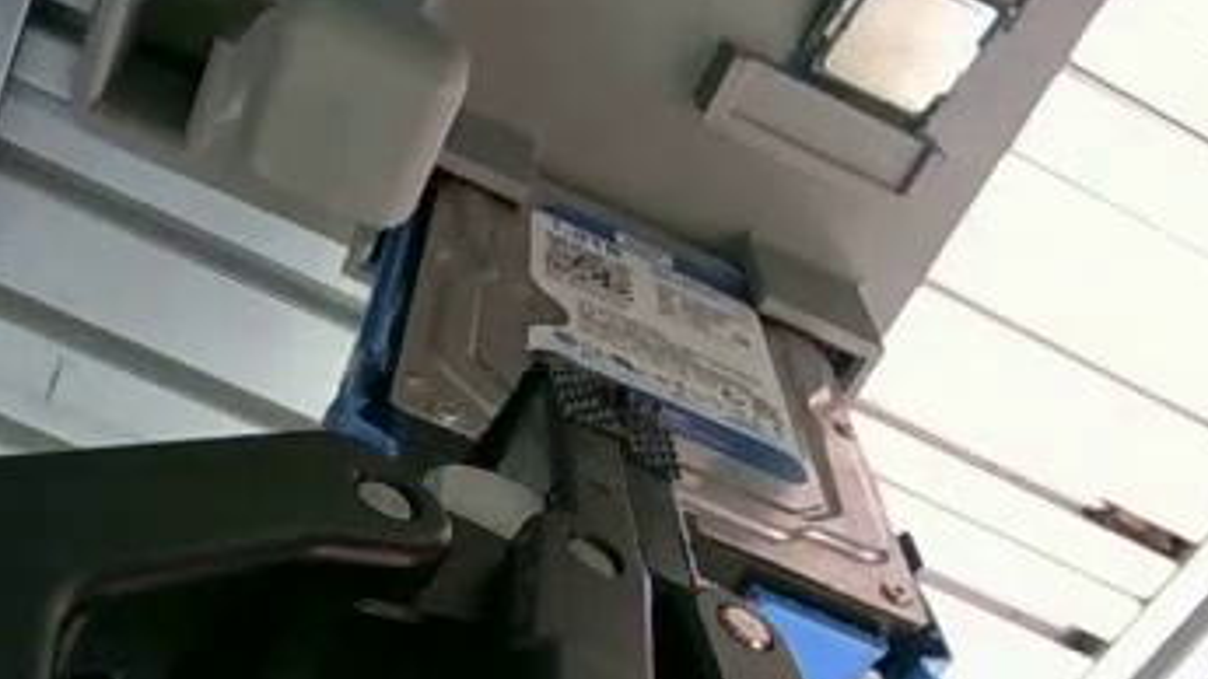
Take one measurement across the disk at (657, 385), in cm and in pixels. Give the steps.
Actual size ≈ 10.0 cm
Endpoints: (414, 277), (872, 480)
Apparent size = √((872 − 414)² + (480 − 277)²) = 501 px
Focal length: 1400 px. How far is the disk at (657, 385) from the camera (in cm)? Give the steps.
Depth = focal length × actual size / apparent size = 1400 × 10.0 / 501 = 27.9 cm
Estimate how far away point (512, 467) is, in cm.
15.2
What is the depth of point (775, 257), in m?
0.352
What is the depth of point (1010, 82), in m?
0.333
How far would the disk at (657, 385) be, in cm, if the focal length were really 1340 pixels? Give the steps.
Depth = focal length × actual size / apparent size = 1340 × 10.0 / 501 = 26.7 cm
